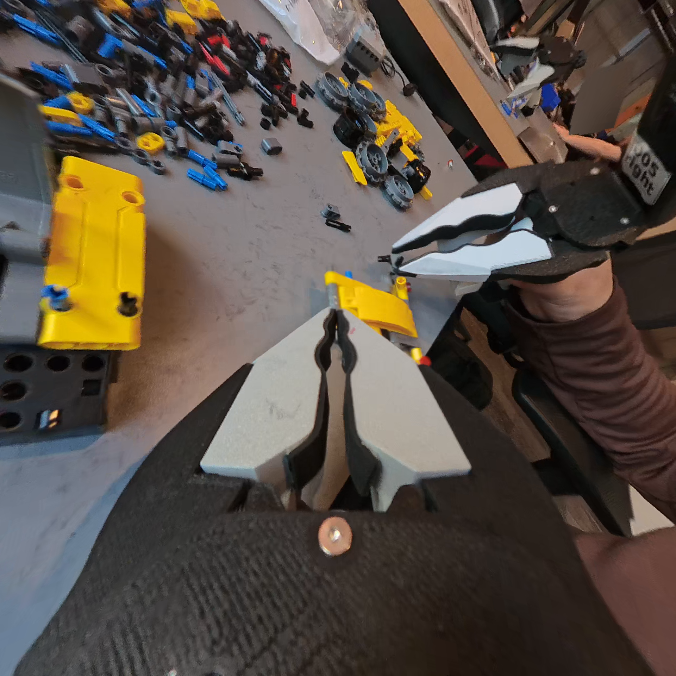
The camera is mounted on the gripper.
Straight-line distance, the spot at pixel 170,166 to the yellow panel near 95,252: 3.9 in.
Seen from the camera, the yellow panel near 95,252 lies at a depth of 3.8 in.
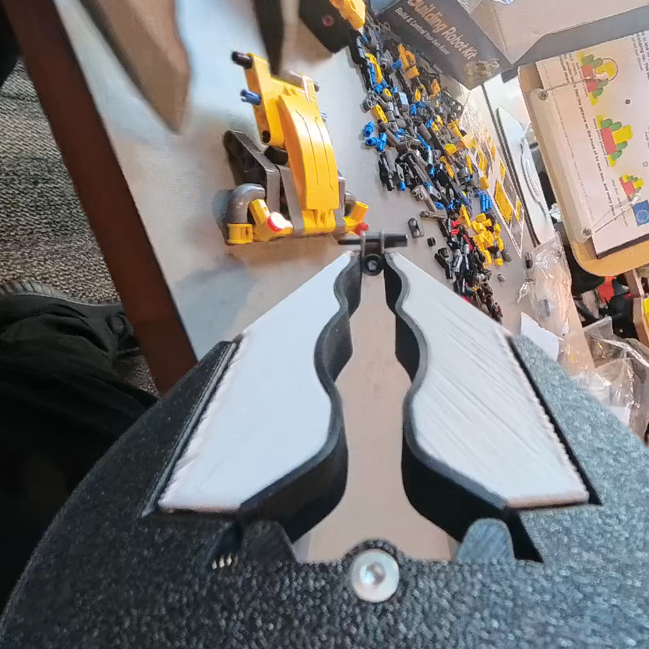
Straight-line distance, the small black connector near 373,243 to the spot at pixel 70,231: 32.5 in.
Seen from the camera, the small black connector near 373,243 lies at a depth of 5.5 in.
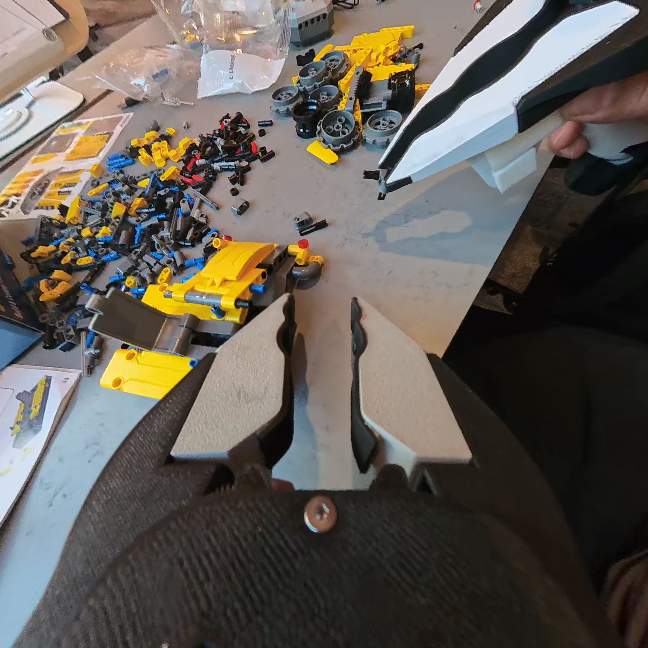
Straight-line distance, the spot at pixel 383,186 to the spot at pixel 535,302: 27.8 in.
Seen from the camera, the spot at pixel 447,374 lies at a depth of 3.4 in.
